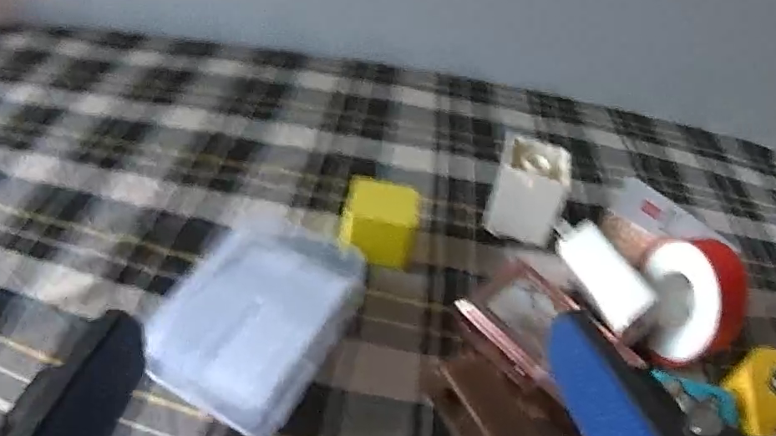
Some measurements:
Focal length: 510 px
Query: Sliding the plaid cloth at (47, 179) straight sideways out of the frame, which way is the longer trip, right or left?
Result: right
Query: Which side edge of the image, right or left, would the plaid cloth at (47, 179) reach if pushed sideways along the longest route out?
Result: right
